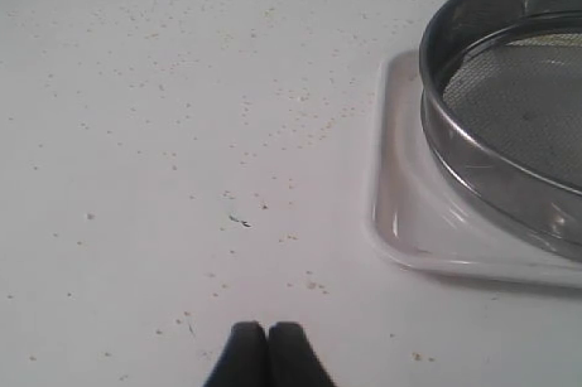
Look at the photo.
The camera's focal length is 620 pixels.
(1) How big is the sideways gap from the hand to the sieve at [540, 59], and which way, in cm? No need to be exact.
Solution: For the sieve at [540, 59]: 18 cm to the right.
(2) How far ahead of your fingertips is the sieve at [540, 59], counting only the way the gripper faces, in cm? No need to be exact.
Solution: 30 cm or so.
